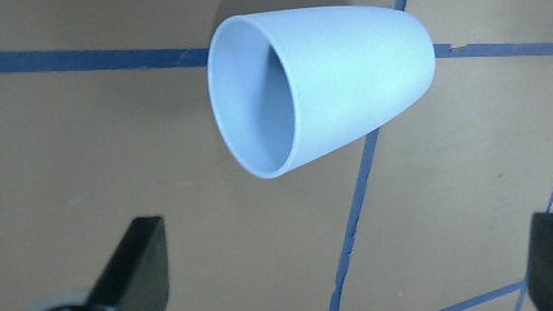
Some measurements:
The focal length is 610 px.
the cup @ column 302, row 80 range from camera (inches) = 10.9
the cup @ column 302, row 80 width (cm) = 7.4
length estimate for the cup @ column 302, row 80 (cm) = 12.3
